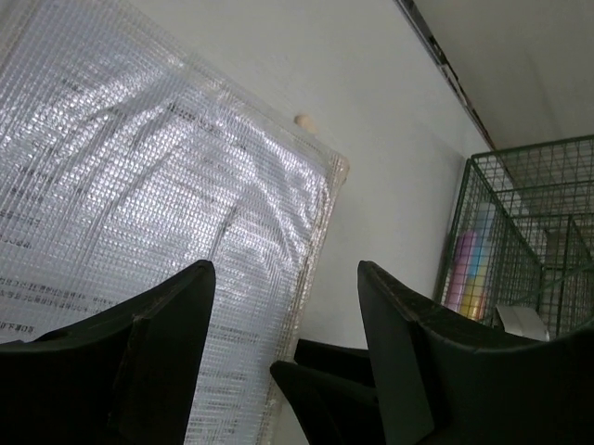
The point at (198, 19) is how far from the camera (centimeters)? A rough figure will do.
24 centimeters

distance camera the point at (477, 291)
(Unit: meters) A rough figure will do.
0.47 meters

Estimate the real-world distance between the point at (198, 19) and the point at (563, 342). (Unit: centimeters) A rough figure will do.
27 centimeters

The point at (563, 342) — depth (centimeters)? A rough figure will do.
4 centimeters

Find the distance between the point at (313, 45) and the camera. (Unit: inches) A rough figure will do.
13 inches

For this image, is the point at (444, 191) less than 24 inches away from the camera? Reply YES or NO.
YES

